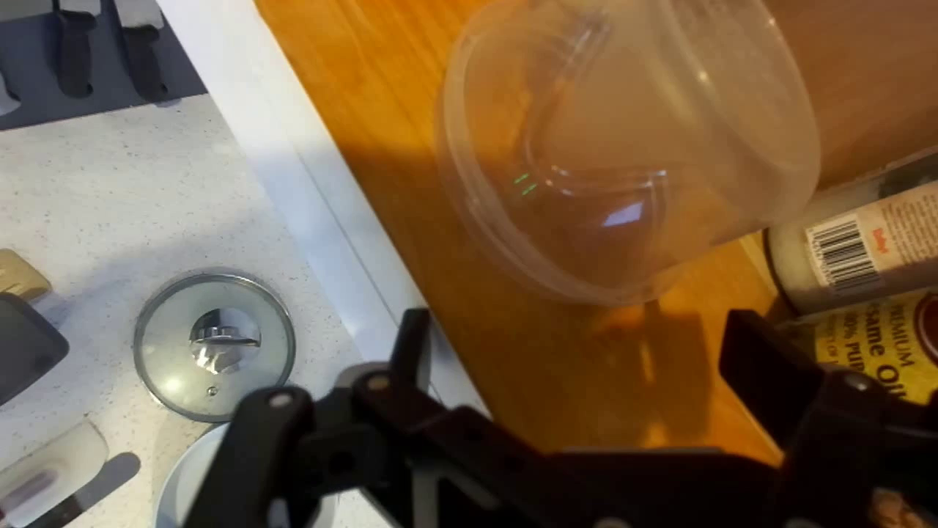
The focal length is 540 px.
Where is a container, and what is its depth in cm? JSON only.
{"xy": [630, 151], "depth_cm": 14.3}
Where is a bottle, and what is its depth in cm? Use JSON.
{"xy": [854, 251], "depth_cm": 25.8}
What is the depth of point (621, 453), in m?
0.096
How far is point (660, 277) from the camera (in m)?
0.184
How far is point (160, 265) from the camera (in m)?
0.629
